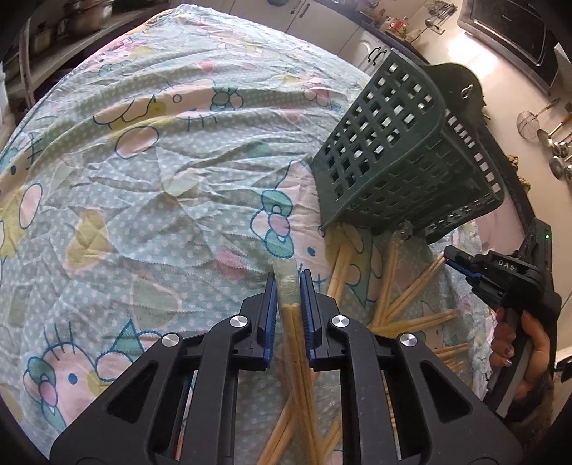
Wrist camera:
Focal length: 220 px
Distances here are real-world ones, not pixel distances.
how far apart the spot at pixel (279, 365) and the spot at pixel (446, 149)
Answer in a sentence.
Answer:
In the real scene, the spot at pixel (279, 365) and the spot at pixel (446, 149) are separated by 150 millimeters, point to point.
how far apart the spot at pixel (220, 347) and the spot at pixel (279, 195)
Answer in a sentence.
Answer:
In the real scene, the spot at pixel (220, 347) and the spot at pixel (279, 195) are separated by 114 millimeters, point to point.
how far apart the spot at pixel (220, 74) and the spot at pixel (395, 150)
Answer in a sentence.
Answer:
In the real scene, the spot at pixel (220, 74) and the spot at pixel (395, 150) are separated by 199 millimeters, point to point.
Find the depth of the spot at pixel (395, 150). Answer in a sentence.
Answer:
In this image, the depth of the spot at pixel (395, 150) is roughly 102 millimeters.
hey which is further back, the spot at pixel (446, 149) or the spot at pixel (220, 74)
Answer in a sentence.
Answer:
Between the spot at pixel (446, 149) and the spot at pixel (220, 74), the greater distance from the camera belongs to the spot at pixel (220, 74).
Does the spot at pixel (232, 192) or the spot at pixel (279, 365) sit farther from the camera? Answer in a sentence.
Answer:
Looking at the spot at pixel (232, 192) and the spot at pixel (279, 365), the one further back is the spot at pixel (232, 192).
What is the depth value of the spot at pixel (279, 195)? Answer in a sentence.
Answer:
Along the camera's viewing axis, the spot at pixel (279, 195) is 156 millimeters out.
What depth would a depth sensor at the camera report for the spot at pixel (220, 347)? Answer in a sentence.
Answer:
Relative to the camera, the spot at pixel (220, 347) sits at a depth of 62 millimeters.
